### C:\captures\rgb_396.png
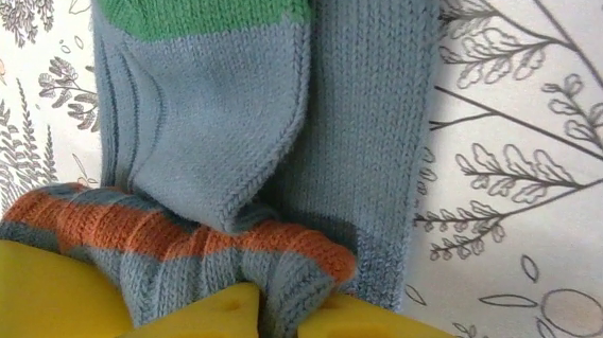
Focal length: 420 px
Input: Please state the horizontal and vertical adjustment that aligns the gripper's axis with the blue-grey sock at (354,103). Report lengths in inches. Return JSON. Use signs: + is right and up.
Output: {"right_in": 0.6, "up_in": 1.8}
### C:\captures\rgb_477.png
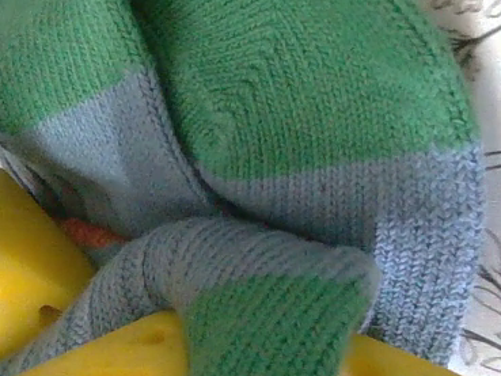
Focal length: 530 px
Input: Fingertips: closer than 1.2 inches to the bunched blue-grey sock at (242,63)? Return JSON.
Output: {"answer": false}
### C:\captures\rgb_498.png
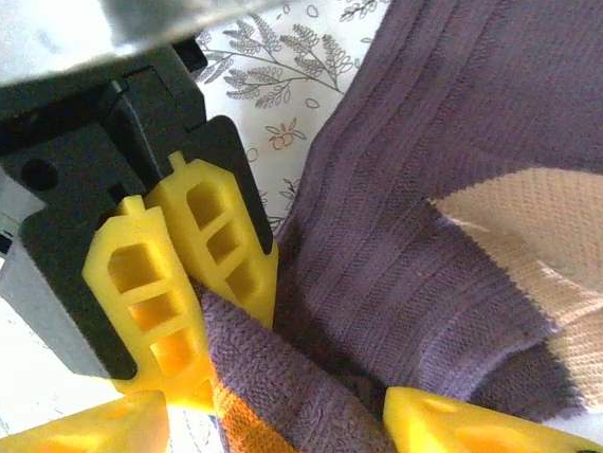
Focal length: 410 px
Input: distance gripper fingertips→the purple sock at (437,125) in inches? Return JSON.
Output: {"answer_in": 3.6}
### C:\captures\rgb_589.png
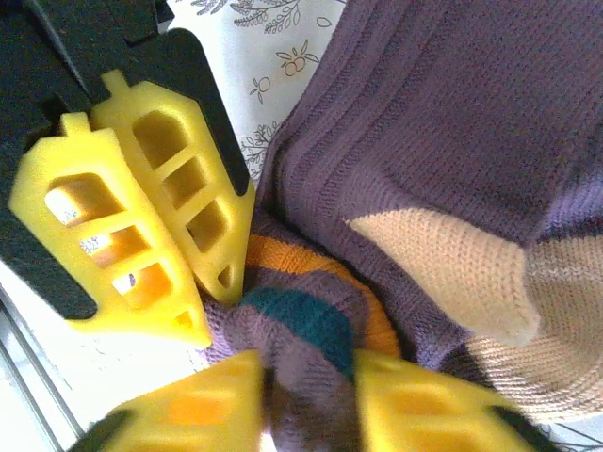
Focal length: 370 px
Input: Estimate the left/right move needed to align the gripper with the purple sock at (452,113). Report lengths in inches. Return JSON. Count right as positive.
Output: {"right_in": 1.4}
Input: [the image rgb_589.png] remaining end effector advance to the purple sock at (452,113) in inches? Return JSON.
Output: {"answer_in": 0.8}
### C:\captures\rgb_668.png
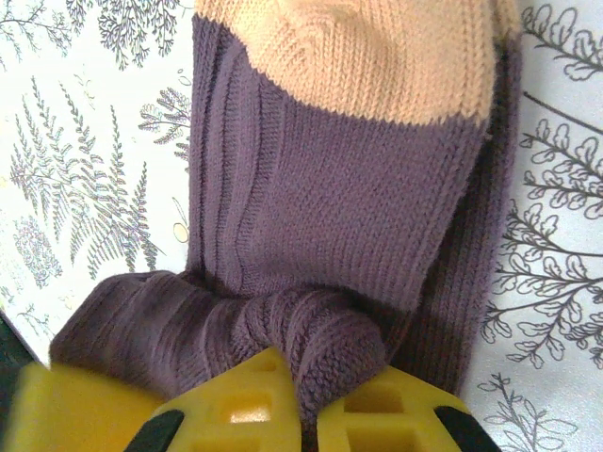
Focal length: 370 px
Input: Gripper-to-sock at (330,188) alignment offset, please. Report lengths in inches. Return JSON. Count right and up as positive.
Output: {"right_in": 0.2, "up_in": 1.8}
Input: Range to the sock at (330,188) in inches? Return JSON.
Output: {"answer_in": 3.2}
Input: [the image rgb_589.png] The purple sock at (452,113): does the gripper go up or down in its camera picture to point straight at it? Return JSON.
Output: {"answer": "up"}
